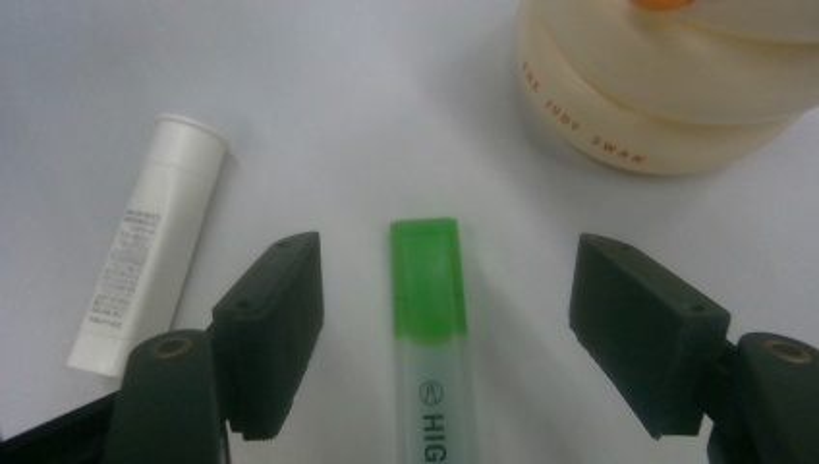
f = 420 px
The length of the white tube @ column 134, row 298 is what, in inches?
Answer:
3.4 inches
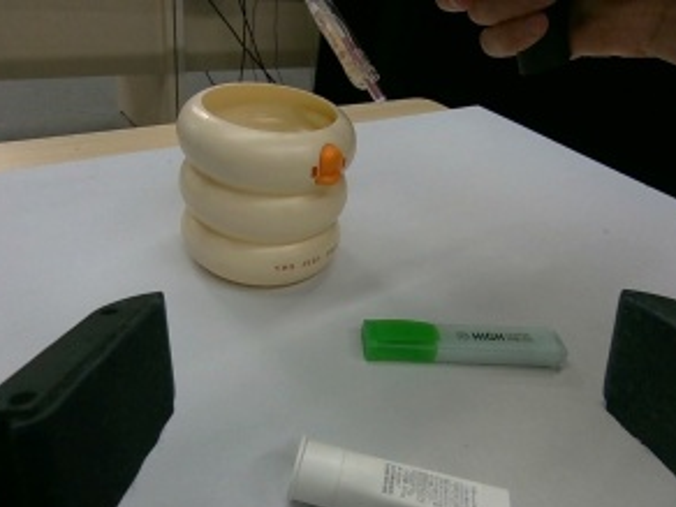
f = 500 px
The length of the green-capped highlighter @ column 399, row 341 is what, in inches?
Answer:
4.7 inches
